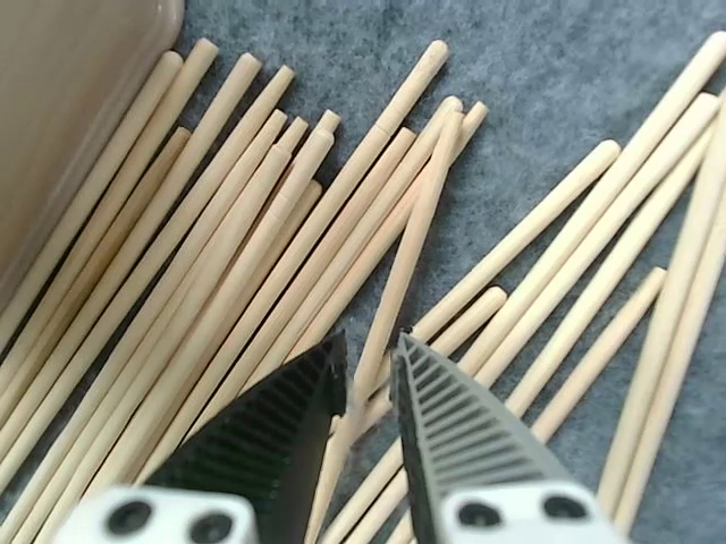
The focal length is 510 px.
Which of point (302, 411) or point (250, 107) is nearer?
point (302, 411)

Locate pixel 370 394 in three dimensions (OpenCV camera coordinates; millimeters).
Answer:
(2, 35, 147)

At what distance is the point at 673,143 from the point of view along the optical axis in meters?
0.124

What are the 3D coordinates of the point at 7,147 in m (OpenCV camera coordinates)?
(-0.083, -0.029, 0.119)

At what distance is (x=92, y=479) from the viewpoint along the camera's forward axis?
6.58 inches

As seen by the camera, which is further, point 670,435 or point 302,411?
point 670,435

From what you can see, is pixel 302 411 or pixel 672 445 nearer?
pixel 302 411

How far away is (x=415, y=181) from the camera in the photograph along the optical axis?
0.446 feet

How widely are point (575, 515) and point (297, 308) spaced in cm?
9.0

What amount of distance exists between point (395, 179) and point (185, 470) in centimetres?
8.5

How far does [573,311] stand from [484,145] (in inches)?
1.99

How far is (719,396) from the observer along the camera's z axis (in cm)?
14.0

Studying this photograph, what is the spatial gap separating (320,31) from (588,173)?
0.078 m

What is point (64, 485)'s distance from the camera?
0.170m

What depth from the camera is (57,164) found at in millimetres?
140

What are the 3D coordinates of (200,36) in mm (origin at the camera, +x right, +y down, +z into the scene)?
(-44, -63, 138)

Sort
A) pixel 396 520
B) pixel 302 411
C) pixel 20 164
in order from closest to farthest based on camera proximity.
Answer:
pixel 302 411, pixel 20 164, pixel 396 520

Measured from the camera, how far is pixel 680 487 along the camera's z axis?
147mm

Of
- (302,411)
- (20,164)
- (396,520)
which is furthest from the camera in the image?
(396,520)

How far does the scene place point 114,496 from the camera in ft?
0.251

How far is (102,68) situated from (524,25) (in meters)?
0.106

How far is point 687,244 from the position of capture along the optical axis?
0.128 m

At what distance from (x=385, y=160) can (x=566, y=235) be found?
0.168ft
